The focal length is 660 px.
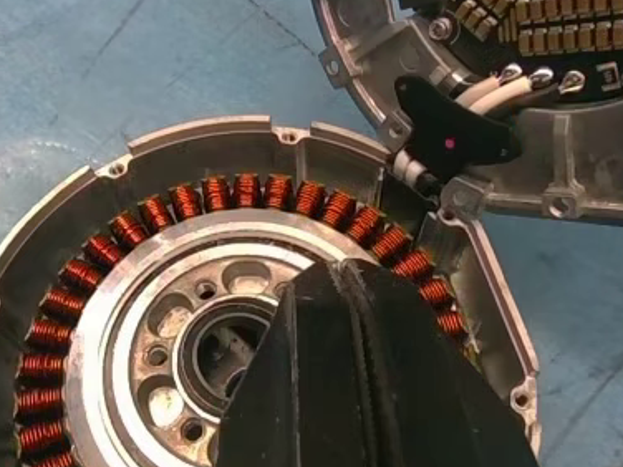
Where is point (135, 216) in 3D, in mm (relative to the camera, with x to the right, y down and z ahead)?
(-32, -3, 118)

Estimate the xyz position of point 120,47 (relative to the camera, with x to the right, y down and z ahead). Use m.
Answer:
(-0.055, -0.054, 0.184)

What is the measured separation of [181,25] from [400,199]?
99mm

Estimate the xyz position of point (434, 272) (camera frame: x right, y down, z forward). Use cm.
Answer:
(2.2, 0.7, 12.0)

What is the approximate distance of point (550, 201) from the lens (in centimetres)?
10.9

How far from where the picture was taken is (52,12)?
0.19m

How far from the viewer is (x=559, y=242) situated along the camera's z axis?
15.9 cm

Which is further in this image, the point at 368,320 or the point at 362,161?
the point at 362,161

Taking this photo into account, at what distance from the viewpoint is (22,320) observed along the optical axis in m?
0.12

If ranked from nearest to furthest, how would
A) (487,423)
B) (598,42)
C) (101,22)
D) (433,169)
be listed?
(487,423), (598,42), (433,169), (101,22)

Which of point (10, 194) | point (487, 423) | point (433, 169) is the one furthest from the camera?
point (10, 194)

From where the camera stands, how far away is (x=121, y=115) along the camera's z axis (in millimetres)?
173

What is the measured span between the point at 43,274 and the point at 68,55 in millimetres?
90

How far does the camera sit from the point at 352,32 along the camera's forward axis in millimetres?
121

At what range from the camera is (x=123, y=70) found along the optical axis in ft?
0.59

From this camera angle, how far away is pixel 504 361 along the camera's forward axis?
113mm

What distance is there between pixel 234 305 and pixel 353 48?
53mm

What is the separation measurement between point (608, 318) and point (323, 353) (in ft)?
0.33

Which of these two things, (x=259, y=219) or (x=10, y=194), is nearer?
(x=259, y=219)

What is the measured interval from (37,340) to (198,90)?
3.49 inches

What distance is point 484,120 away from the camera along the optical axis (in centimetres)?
11.1

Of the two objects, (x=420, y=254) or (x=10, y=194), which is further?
(x=10, y=194)

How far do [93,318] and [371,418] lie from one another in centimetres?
6.4
